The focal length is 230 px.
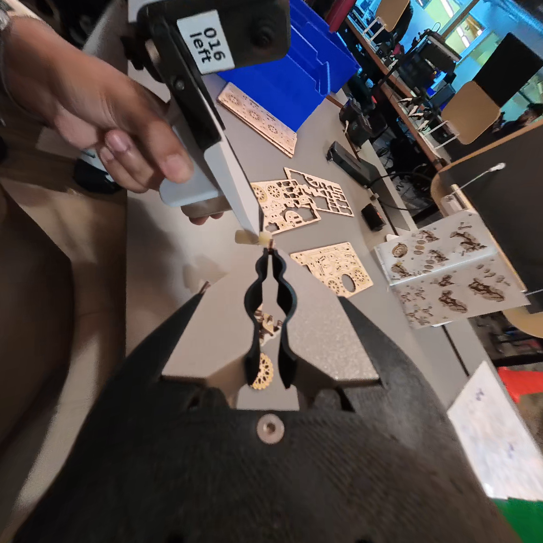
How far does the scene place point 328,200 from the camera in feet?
1.52

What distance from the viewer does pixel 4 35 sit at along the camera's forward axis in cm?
14.0

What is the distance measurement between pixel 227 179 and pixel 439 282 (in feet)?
1.39

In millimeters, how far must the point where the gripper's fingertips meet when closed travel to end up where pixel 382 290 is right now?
347

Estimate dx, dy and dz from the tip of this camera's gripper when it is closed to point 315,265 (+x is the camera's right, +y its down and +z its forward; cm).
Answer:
(6.7, 0.6, 19.4)

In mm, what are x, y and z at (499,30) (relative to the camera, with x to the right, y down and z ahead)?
(4196, -4451, 4201)

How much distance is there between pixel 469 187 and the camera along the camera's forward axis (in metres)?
0.42

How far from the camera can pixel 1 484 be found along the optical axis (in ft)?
0.51

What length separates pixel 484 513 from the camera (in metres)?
0.04

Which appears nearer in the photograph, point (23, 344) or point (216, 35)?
point (23, 344)

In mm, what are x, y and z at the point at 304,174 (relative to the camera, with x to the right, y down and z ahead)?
(66, -194, 455)

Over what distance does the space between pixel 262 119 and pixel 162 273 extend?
39.7 centimetres

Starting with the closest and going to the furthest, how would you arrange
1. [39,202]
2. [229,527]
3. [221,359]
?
[229,527] → [221,359] → [39,202]

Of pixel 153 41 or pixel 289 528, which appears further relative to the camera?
pixel 153 41

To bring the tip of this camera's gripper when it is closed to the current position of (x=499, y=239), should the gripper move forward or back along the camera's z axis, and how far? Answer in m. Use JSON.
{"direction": "forward", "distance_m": 0.226}

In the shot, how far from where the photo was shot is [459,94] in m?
1.53

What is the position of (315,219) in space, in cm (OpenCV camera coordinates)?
(7.6, -9.1, 39.7)

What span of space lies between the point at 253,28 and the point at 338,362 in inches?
9.02

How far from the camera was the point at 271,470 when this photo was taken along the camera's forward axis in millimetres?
44

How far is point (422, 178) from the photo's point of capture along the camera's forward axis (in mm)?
1685

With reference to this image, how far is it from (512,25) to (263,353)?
23.857 feet

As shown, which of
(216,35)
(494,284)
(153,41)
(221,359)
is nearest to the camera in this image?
(221,359)

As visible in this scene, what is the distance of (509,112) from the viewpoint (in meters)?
3.28

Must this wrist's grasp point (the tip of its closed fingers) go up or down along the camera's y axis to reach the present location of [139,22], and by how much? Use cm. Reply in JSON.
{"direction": "up", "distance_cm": 15.9}

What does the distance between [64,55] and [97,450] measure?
221 mm

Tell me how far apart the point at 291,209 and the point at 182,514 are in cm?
37.4

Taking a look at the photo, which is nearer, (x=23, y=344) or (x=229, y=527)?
(x=229, y=527)
